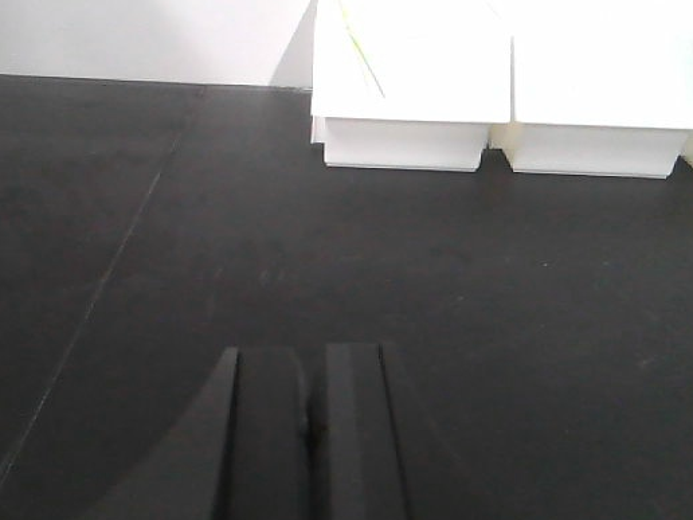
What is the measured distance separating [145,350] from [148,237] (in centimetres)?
11.7

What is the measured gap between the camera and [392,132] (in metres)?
0.538

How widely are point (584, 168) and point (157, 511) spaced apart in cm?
55.0

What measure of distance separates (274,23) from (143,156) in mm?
235

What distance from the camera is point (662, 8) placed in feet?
2.277

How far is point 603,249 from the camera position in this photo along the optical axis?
47.2 cm

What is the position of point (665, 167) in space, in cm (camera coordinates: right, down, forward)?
(26.3, -7.7, 56.5)

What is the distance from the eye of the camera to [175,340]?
36.6 cm

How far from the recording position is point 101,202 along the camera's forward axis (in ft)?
1.609

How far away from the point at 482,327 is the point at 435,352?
3.8cm

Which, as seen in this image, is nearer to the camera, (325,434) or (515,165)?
(325,434)

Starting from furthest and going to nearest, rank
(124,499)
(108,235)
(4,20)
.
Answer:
1. (4,20)
2. (108,235)
3. (124,499)

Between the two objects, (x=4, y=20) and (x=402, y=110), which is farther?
(x=4, y=20)

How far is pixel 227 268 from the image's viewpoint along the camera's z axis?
0.428 metres

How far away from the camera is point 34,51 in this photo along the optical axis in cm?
70.4

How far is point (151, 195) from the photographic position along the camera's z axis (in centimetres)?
50.4

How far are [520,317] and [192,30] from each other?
489mm

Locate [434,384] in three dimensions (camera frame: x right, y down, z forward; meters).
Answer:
(0.045, 0.065, 0.351)

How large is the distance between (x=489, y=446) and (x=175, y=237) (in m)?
0.251

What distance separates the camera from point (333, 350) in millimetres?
106

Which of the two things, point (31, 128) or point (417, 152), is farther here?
point (31, 128)

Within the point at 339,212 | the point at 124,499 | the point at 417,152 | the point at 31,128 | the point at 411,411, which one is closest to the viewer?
the point at 124,499

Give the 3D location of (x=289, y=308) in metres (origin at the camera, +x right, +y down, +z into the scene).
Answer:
(-0.034, 0.029, 0.396)
